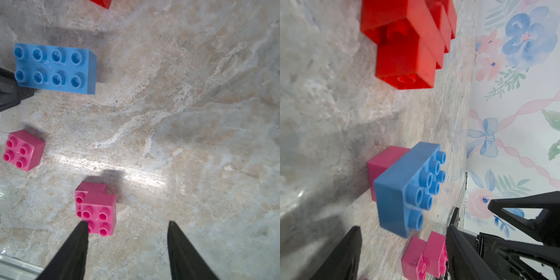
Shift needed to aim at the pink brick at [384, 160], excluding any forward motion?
13 millimetres to the left and 32 millimetres up, then it's aligned.
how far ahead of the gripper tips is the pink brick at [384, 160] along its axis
24 millimetres.
